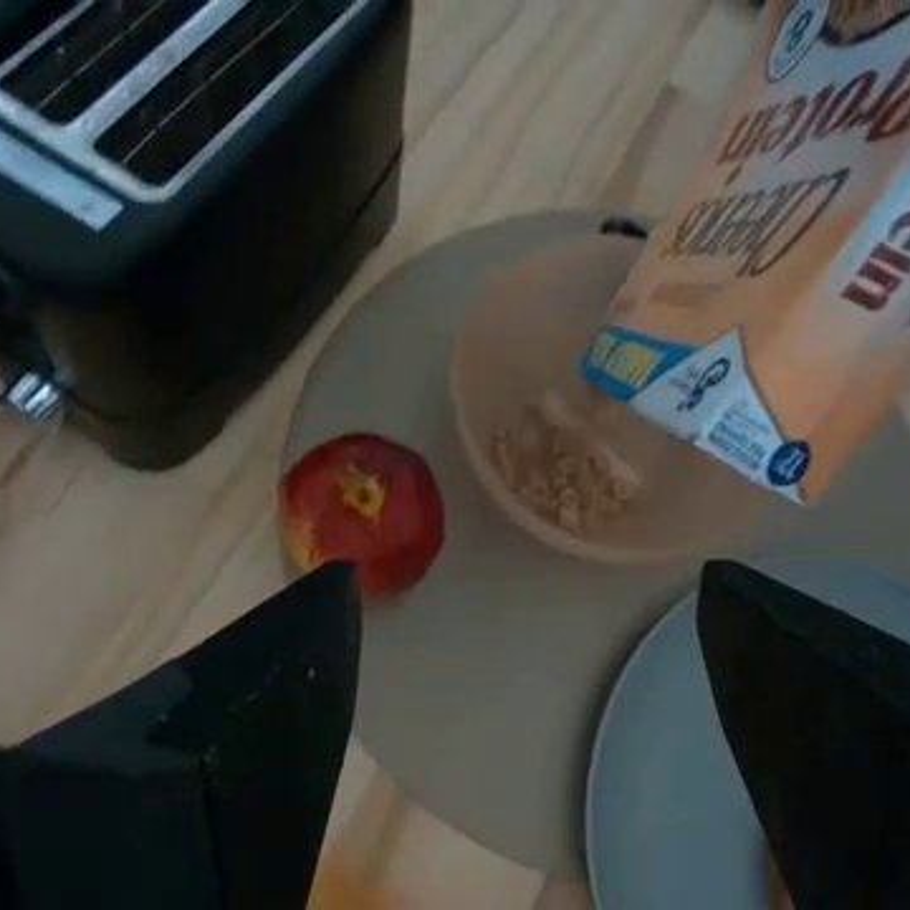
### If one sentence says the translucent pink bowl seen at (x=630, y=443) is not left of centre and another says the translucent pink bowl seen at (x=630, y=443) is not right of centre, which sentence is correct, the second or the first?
the first

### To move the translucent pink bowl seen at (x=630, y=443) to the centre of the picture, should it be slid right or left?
left

